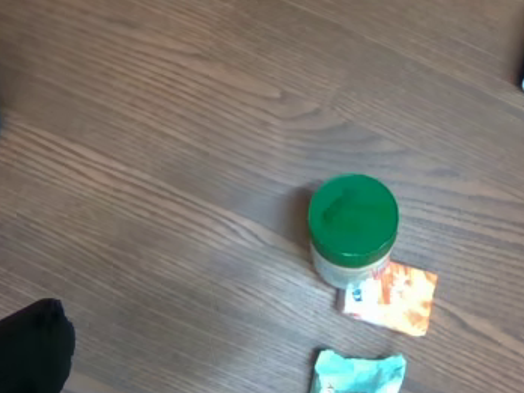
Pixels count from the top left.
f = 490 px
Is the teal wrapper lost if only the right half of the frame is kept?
no
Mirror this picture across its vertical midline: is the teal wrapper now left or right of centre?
left
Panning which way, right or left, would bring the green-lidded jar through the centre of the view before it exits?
right
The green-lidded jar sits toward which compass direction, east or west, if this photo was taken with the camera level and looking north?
east
